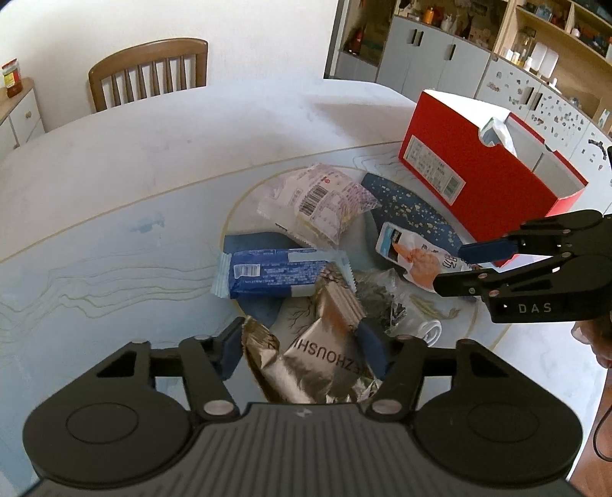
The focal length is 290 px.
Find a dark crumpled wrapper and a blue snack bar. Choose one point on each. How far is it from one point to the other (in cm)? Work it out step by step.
Dark crumpled wrapper: at (379, 294), depth ≈ 21.6 cm
Blue snack bar: at (268, 277), depth ≈ 19.6 cm
Offset in the image plane ≈ 8.4 cm
Depth offset = 21.6 - 19.6 = 2.0 cm
Straight-line distance = sqrt(offset in the image plane^2 + depth offset^2) = sqrt(8.4^2 + 2.0^2) = 8.6 cm
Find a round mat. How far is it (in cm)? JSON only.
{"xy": [406, 199], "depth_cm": 31.4}
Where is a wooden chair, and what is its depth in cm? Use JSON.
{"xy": [150, 52], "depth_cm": 70.6}
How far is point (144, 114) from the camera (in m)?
0.37
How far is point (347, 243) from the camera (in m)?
0.26
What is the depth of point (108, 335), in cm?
16.8
